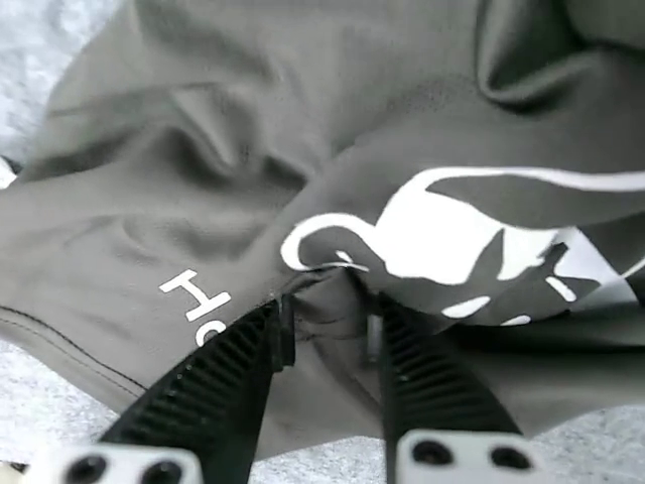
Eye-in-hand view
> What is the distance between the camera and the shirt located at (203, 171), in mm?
120
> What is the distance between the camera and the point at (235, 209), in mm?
121
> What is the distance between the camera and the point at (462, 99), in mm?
93
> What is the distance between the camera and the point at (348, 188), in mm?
108
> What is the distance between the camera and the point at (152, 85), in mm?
104
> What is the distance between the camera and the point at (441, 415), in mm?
83
